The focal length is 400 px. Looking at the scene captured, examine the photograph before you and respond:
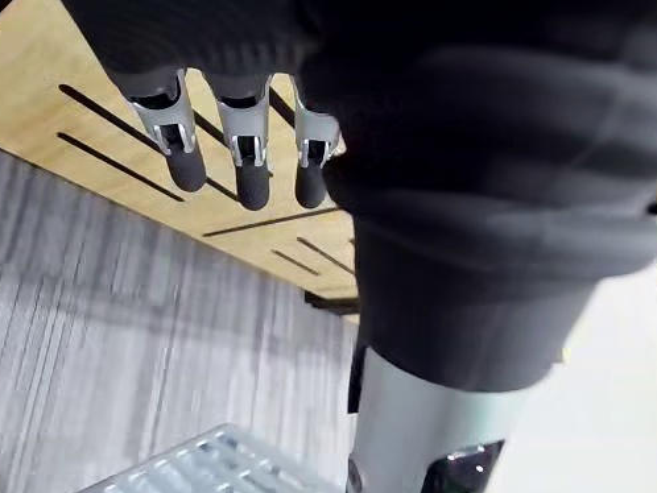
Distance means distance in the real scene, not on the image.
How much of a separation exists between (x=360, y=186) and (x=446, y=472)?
0.067 metres

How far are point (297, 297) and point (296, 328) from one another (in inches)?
3.62

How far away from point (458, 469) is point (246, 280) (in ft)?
3.100

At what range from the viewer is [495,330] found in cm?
6.5

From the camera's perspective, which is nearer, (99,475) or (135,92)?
(135,92)

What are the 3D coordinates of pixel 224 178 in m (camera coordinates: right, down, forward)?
(-0.161, -0.105, 0.624)

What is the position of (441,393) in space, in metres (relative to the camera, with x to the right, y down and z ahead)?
(0.021, 0.028, 0.075)

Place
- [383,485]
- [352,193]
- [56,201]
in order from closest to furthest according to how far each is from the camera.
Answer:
[352,193] < [383,485] < [56,201]

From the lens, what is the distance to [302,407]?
113.8 cm

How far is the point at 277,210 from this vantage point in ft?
2.351

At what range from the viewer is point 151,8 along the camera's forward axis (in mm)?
69

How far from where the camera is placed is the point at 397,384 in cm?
8.0

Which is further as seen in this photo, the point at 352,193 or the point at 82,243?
the point at 82,243

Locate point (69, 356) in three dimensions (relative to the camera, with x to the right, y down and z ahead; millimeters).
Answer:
(-419, 178, 643)

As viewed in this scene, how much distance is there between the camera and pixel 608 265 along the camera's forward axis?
57mm

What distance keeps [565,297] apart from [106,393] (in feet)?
2.605

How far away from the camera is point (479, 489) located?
0.089 m

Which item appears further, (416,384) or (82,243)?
(82,243)

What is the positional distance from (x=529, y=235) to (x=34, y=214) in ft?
2.465

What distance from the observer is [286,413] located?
1077 millimetres

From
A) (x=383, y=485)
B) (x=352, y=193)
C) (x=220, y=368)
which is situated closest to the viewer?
(x=352, y=193)

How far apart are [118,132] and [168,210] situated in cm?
24.3

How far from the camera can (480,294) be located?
6.2 centimetres
